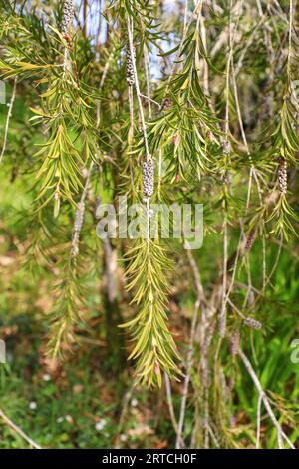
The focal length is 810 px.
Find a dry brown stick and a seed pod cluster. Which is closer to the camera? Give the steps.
Dry brown stick: at (187, 377), depth ≈ 114.8 cm
Seed pod cluster: at (129, 67), depth ≈ 82.3 cm
Compare the depths: 82.3 < 114.8
Closer to the camera: seed pod cluster
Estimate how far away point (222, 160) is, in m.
0.87
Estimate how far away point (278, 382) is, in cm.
135.5
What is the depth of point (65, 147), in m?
0.76
